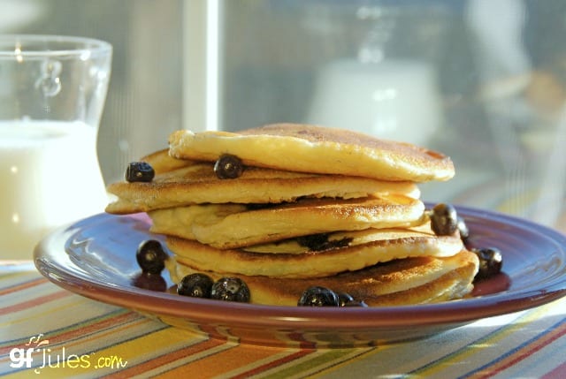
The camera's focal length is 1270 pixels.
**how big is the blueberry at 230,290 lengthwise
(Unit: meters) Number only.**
0.013

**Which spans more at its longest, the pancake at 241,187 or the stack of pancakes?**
stack of pancakes

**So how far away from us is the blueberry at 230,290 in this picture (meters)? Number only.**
0.447

